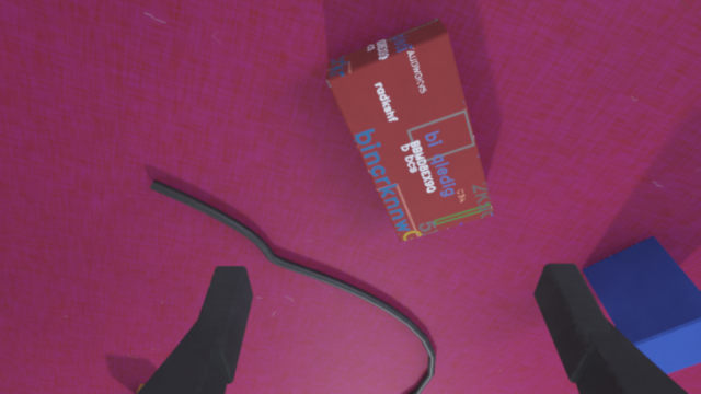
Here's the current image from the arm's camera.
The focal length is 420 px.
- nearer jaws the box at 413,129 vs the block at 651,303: the box
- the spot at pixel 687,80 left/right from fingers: right by 14.3 centimeters
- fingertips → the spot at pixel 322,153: 11.2 centimeters
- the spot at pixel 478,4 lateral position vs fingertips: right by 4.0 centimeters
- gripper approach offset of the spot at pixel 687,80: 10.9 centimeters
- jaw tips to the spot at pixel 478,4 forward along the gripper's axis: 10.8 centimeters
